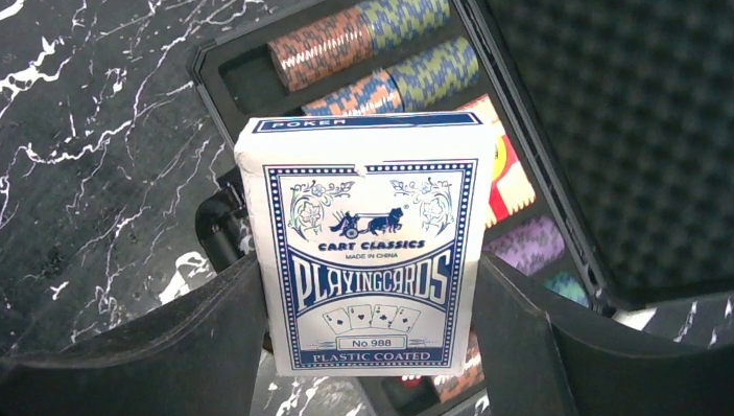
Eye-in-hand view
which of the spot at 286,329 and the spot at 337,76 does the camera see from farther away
the spot at 337,76
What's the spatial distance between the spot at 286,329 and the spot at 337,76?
23.3 centimeters
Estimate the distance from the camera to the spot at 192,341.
8.2 centimeters
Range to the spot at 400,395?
37.0 centimeters
